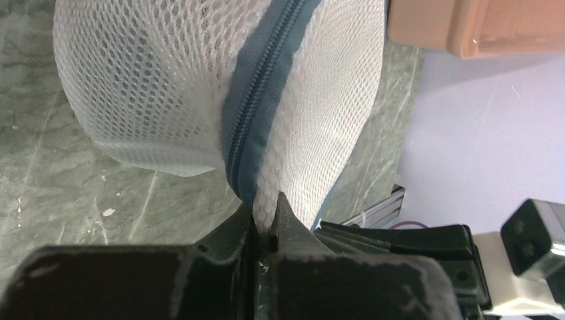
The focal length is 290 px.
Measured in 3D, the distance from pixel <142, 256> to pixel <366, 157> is 0.471 metres.
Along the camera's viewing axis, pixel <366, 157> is 0.477 metres out.
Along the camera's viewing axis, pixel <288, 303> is 0.030 metres out.
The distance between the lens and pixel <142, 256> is 0.033 metres.
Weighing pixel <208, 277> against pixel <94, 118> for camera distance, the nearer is pixel <208, 277>.
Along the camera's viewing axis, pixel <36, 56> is 0.163 metres out.
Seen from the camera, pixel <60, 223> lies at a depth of 0.199 metres.
